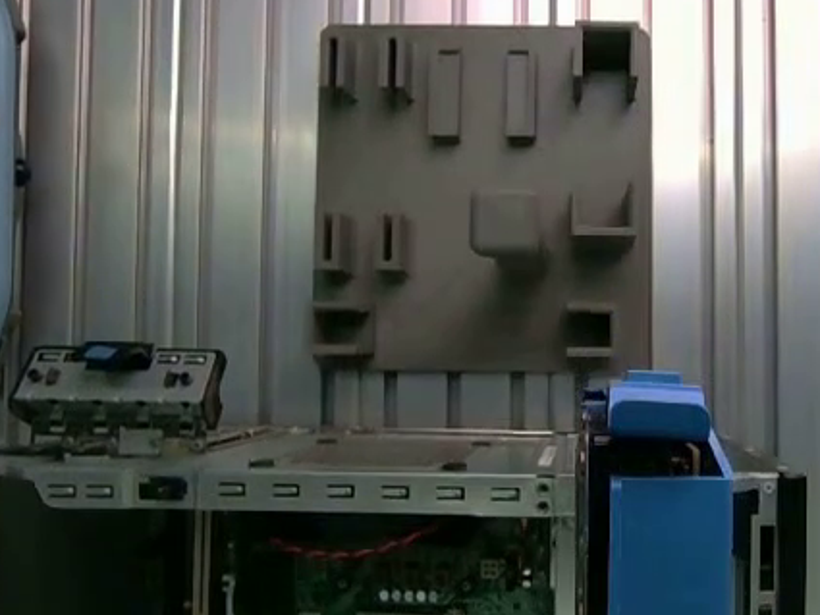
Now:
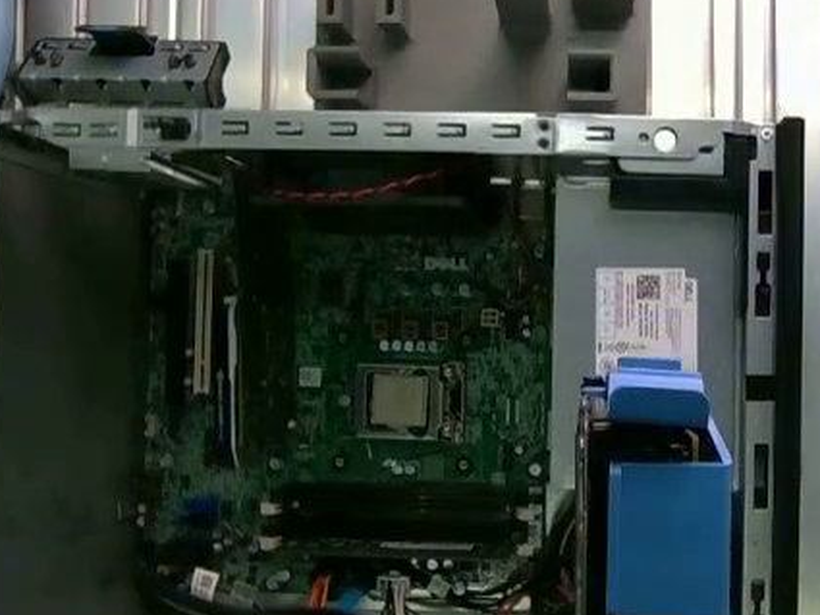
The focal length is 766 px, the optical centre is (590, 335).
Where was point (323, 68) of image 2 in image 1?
[320, 317]
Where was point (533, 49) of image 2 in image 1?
[529, 284]
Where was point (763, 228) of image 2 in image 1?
[764, 582]
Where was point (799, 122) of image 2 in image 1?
[800, 479]
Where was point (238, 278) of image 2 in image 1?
[236, 564]
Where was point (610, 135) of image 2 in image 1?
hidden
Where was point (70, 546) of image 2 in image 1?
out of view
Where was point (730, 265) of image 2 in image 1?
[731, 610]
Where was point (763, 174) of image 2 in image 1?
[763, 527]
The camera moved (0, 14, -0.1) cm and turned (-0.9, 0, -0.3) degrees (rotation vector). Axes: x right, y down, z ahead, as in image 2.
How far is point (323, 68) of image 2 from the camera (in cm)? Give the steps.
In image 1: (320, 317)
Lens distortion: small
With the camera's turn undone = (320, 317) rotated by (0.9, 0, 0.3) degrees = (320, 304)
Shift in y = 304 - 68 = 236 px
Pixels from centre = 304 - 335 = -31 px
Depth = (focal length * move down - pixels from centre * move ahead) / shift = (766 * 14 - (-31) * (-0.1)) / 236 = (10724 - 3.1) / 236 = 10720.9 / 236 = 45.4 cm
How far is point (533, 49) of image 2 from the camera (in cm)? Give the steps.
In image 1: (529, 284)
Lens distortion: small
With the camera's turn undone = (529, 284) rotated by (0.9, 0, 0.3) degrees = (529, 272)
Shift in y = 272 - 49 = 223 px
Pixels from centre = 272 - 335 = -63 px
Depth = (focal length * move down - pixels from centre * move ahead) / shift = (766 * 14 - (-63) * (-0.1)) / 223 = (10724 - 6.3) / 223 = 10717.7 / 223 = 48.1 cm
